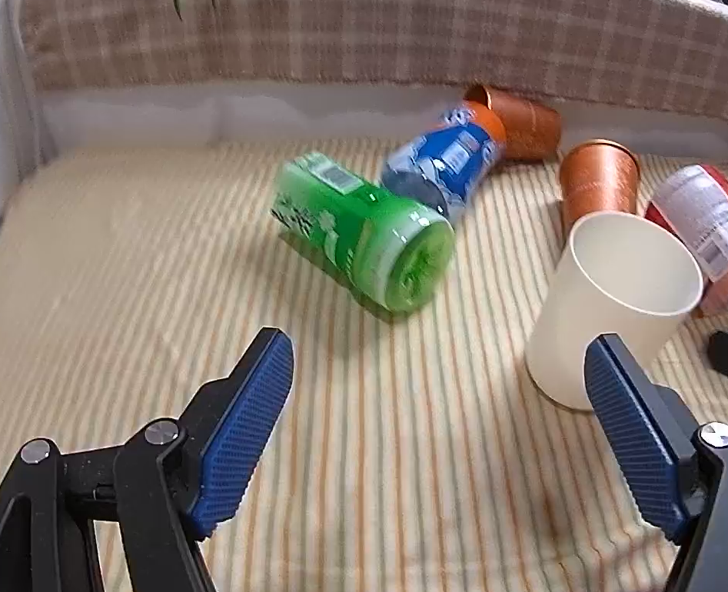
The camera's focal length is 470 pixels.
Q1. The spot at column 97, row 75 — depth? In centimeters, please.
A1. 37.8 centimeters

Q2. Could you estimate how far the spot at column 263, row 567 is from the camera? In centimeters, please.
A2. 19.2 centimeters

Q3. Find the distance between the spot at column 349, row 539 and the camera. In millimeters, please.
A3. 204 millimeters

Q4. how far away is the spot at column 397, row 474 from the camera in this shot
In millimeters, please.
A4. 227 millimeters

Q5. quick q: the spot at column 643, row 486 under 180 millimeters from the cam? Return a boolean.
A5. true

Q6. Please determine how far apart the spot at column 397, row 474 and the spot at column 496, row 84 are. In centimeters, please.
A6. 34.8 centimeters

